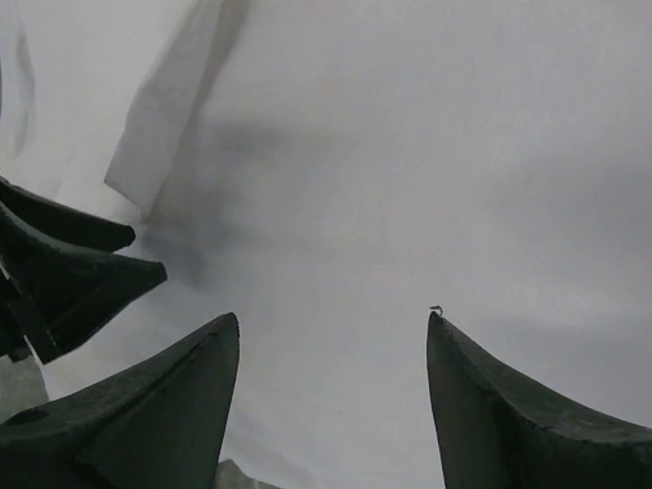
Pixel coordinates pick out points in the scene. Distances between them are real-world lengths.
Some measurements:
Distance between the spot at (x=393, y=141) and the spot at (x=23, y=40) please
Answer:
It comes to 350 mm.
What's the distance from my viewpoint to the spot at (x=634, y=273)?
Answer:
Close to 204 mm.
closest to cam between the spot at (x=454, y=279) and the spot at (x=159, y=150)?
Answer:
I'd say the spot at (x=454, y=279).
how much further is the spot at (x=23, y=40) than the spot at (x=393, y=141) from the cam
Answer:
Something like 170 mm.
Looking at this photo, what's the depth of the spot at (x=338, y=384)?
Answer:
289 mm, roughly.
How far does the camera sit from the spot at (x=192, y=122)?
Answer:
About 332 mm.
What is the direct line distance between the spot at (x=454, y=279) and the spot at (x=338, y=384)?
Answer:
My estimate is 95 mm.
